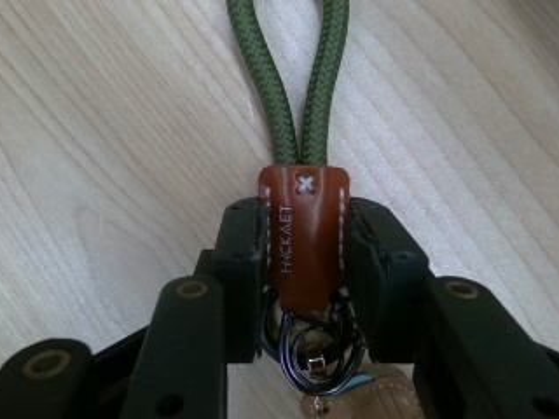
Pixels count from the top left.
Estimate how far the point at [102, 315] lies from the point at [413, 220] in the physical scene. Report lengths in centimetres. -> 9.6
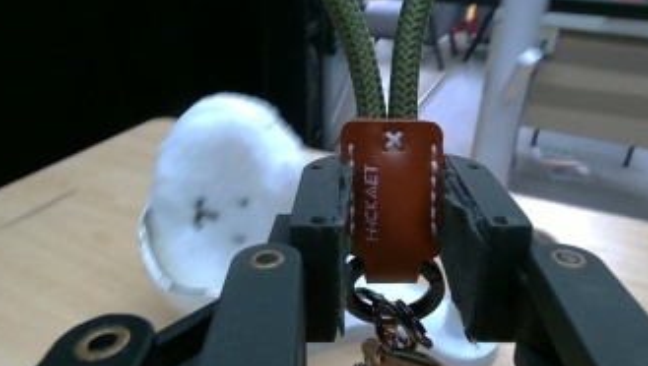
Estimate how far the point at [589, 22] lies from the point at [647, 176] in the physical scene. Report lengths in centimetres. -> 98.5
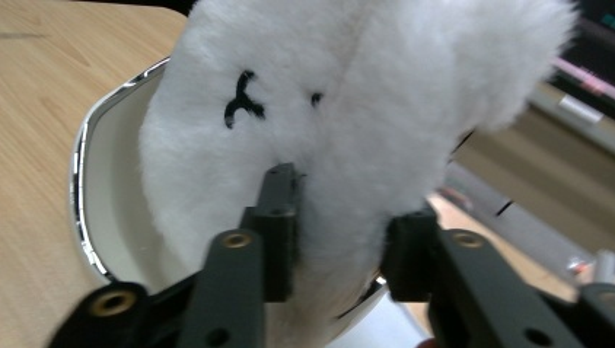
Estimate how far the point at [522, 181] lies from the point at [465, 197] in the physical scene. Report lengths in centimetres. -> 65.1
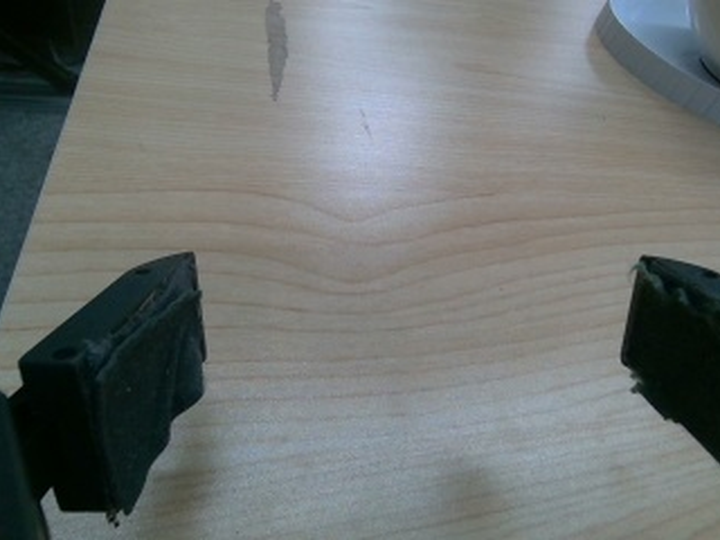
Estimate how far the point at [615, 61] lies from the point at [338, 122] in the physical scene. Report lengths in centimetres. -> 19.1
